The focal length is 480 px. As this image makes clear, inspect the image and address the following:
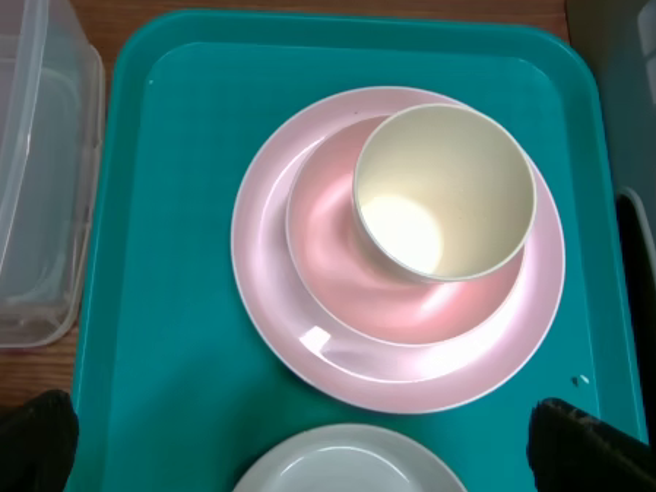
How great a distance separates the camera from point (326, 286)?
268mm

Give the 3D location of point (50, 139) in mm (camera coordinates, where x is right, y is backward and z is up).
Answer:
(-146, -241, 56)

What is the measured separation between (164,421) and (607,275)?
26.4 centimetres

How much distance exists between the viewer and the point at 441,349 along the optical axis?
0.872ft

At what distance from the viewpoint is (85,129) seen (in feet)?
0.93

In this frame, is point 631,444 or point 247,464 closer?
point 631,444

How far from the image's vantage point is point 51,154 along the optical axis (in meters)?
0.25

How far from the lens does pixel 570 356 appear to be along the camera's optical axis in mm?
278

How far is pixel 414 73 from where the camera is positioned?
315 mm

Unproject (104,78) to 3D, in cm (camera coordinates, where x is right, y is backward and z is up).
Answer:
(-14.2, -29.4, 10.7)

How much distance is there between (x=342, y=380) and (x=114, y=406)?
12.2cm

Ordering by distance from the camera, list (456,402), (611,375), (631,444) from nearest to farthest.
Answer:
(631,444) → (456,402) → (611,375)

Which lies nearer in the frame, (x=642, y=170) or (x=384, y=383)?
(x=384, y=383)

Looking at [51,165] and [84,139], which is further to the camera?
[84,139]

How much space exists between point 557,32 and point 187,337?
31.9cm

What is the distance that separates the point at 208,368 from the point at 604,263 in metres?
0.24

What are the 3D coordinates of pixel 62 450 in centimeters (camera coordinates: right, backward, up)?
(-5.1, -8.7, -3.9)

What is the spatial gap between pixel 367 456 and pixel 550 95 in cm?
25.5

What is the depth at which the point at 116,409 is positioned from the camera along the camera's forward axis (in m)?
0.25

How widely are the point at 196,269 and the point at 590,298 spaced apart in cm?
23.2

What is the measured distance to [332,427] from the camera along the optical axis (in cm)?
24.6

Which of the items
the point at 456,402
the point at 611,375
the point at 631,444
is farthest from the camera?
the point at 611,375

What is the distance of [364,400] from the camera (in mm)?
242
